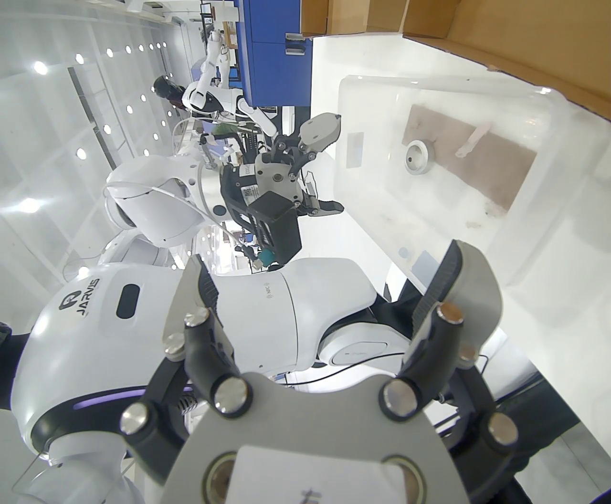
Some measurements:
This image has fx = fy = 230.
Input: Where along the depth axis is pixel (530,253), counting from the camera (cm)? Round it. Number only.
Output: 23
Input: need distance pixel (530,253) to pixel (84,272)
Report lengths in cm. Round it. Number only.
Output: 64
Input: What's the distance to pixel (412,171) from the camera position (cm)? Round it. Number only.
Output: 35
Input: How far apart are pixel (401,107) and pixel (79,227) in real space, point to point (cm)? Round it. Number only.
Output: 528
Input: From the viewpoint of this shot, is pixel (350,64) under 110 cm away? Reply YES or NO.
Output: YES
Input: What's the depth to pixel (84,272) (cm)? Round it. Number only.
Output: 36
Input: From this vantage point, how far off is pixel (332,135) (cm)? Round it. Number only.
Output: 25
